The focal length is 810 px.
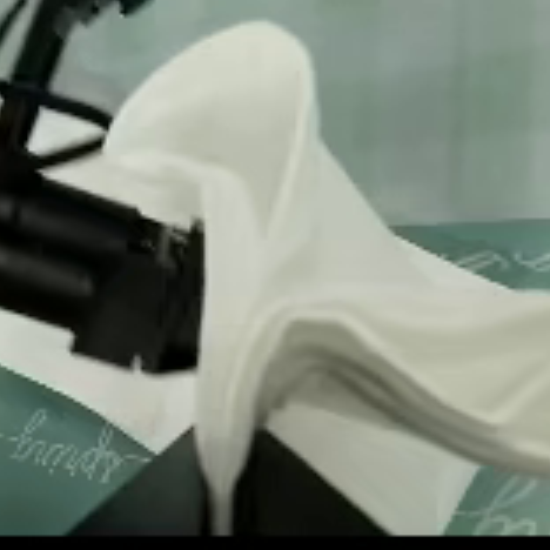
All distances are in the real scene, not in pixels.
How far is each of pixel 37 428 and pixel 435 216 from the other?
297 millimetres

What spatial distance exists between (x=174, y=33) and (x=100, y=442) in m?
0.260

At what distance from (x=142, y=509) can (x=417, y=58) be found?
33.3cm

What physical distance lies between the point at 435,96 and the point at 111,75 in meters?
0.228

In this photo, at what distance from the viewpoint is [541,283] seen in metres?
0.374

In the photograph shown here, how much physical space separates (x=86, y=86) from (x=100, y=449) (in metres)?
0.243

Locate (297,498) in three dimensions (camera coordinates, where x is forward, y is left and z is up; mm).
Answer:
(145, -4, -40)

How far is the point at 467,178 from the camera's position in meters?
0.398

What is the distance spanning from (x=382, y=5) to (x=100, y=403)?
284 mm

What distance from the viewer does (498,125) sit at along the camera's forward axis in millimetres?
393

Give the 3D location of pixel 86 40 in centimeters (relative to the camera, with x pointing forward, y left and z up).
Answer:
(54.7, 12.9, 16.1)

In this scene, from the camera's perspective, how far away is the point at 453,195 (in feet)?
1.315

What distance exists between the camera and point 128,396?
48.5cm

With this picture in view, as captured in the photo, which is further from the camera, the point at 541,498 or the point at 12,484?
the point at 12,484

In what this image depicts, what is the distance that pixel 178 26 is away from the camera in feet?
1.658

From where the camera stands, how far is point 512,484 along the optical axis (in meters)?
0.370

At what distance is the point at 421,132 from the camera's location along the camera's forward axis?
41.3cm

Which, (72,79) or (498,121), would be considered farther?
(72,79)

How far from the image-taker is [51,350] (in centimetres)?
52.4

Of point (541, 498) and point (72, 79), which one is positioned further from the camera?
point (72, 79)

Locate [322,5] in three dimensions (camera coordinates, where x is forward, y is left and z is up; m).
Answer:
(0.452, -0.026, 0.149)
